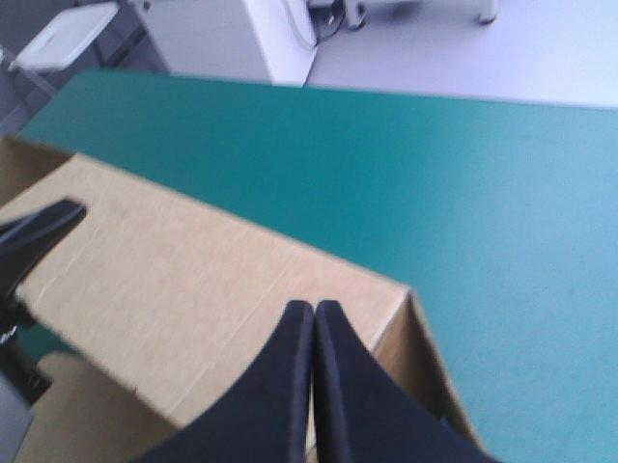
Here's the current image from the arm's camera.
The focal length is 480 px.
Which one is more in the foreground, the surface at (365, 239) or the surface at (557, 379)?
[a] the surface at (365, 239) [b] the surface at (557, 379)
[b] the surface at (557, 379)
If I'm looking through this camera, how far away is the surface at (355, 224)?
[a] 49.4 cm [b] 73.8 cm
[a] 49.4 cm
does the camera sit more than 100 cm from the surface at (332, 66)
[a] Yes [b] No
[a] Yes
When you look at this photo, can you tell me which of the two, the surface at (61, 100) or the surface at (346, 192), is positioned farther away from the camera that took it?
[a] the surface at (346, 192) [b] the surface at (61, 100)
[b] the surface at (61, 100)
